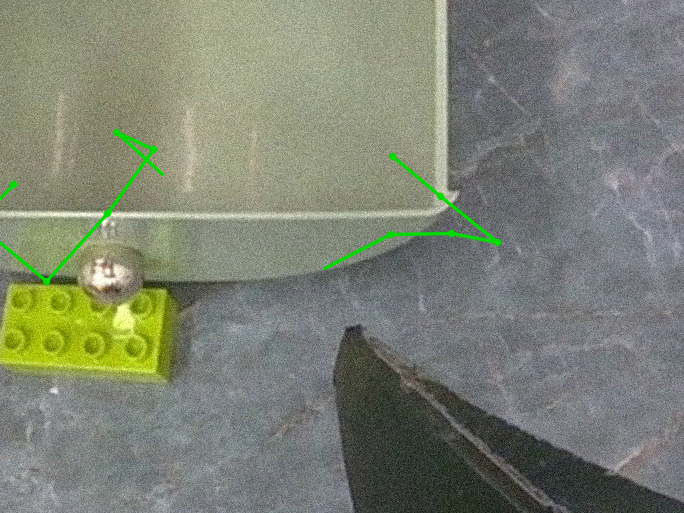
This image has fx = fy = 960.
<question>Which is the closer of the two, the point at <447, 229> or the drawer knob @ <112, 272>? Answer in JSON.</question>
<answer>{"answer": "drawer knob @ <112, 272>"}</answer>
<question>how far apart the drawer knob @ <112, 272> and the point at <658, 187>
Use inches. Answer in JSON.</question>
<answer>{"answer_in": 7.6}</answer>
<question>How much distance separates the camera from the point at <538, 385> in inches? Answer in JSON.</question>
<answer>{"answer_in": 13.6}</answer>
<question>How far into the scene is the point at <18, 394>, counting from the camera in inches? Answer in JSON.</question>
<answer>{"answer_in": 14.1}</answer>
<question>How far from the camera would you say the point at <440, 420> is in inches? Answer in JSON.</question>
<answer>{"answer_in": 4.3}</answer>
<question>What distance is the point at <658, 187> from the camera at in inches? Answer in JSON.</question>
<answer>{"answer_in": 14.4}</answer>
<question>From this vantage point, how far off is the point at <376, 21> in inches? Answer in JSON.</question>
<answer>{"answer_in": 13.4}</answer>
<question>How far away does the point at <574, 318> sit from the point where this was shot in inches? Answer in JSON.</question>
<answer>{"answer_in": 13.9}</answer>
